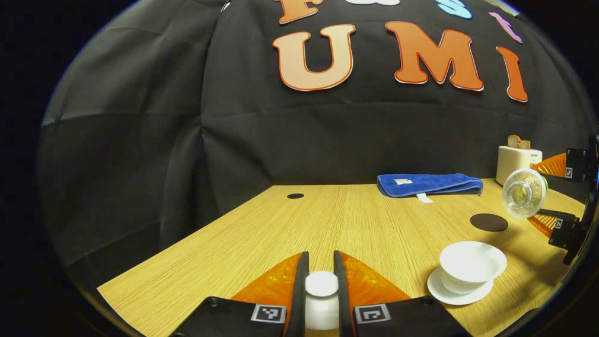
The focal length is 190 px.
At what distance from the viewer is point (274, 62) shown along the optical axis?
1.983 feet

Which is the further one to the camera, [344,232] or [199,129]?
[199,129]

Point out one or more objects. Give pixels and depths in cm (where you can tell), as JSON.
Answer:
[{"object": "desk", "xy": [354, 224], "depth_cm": 37.5}, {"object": "lid", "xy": [321, 284], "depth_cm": 9.4}, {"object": "open teacup", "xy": [471, 261]}]

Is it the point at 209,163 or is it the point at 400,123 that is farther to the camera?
the point at 209,163

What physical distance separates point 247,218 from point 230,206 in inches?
14.01

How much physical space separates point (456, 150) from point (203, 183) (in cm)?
94.6

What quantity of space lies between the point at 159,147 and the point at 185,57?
0.40 m

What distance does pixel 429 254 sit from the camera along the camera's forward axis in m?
0.22

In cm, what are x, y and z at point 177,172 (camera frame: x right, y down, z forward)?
(-40.8, 1.3, 53.5)

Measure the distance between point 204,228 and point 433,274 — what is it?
0.44 m

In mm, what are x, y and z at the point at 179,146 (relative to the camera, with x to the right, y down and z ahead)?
(-407, -87, 548)

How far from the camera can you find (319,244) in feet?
1.01

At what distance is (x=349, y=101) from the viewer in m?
0.59

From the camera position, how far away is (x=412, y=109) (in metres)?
0.52

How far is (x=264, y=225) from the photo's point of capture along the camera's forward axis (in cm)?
39.7

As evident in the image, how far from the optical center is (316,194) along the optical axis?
0.60 metres

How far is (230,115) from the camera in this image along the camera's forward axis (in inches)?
26.21
